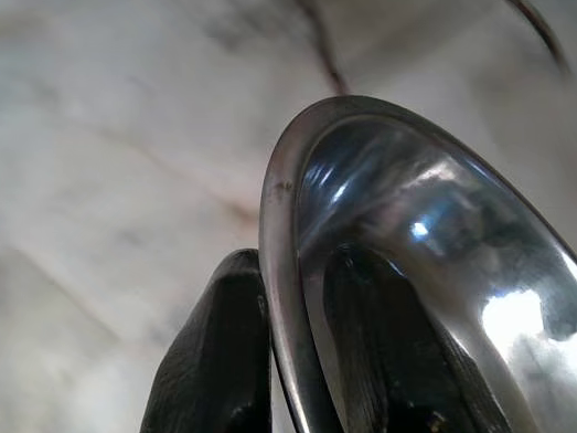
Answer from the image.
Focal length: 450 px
Straight-line distance, the surface at (34, 133) to the surface at (169, 150)? Reply in plain English.
Answer: The vector from the surface at (34, 133) to the surface at (169, 150) has a length of 32.9 centimeters.
What's the depth to the surface at (551, 186)? Reply in plain English.
Answer: The surface at (551, 186) sits 85.7 centimeters from the camera.
The surface at (169, 150) closer than 58 centimeters to the lens? Reply YES or NO.
Answer: NO
Camera distance of the surface at (260, 19)? Reply in plain English.
Answer: In camera coordinates, the surface at (260, 19) has a depth of 108.6 centimeters.
Between the surface at (253, 336) and the surface at (73, 169), which is nearer the lens? Reply in plain English.
Answer: Between the surface at (73, 169) and the surface at (253, 336), the one that comes first in depth is the surface at (253, 336).
The surface at (256, 117): less than 40 centimeters from camera? Reply YES or NO.
Answer: NO
How far away does the surface at (34, 133) sit from the point where this was shot? Reply in plain English.
Answer: The surface at (34, 133) appears at a camera distance of 98.3 centimeters.
